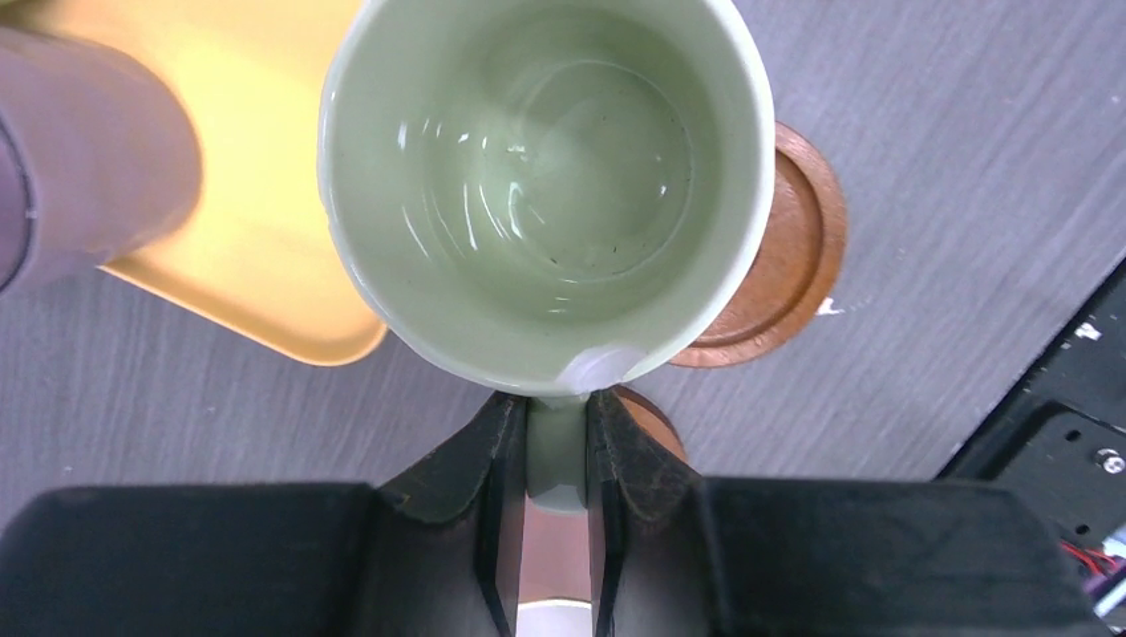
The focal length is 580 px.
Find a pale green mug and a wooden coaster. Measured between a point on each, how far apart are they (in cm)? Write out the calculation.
Pale green mug: at (545, 159), depth: about 15.5 cm
Wooden coaster: at (768, 312), depth: about 24.9 cm
Difference across the image: about 10.2 cm
Depth difference = 24.9 - 15.5 = 9.4 cm
Distance = sqrt(difference across the image^2 + depth difference^2) = sqrt(10.2^2 + 9.4^2) = 13.9 cm
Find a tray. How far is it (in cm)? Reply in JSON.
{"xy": [247, 266], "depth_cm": 26.2}
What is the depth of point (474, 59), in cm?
13.0
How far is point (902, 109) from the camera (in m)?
0.23
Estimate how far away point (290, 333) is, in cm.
27.1
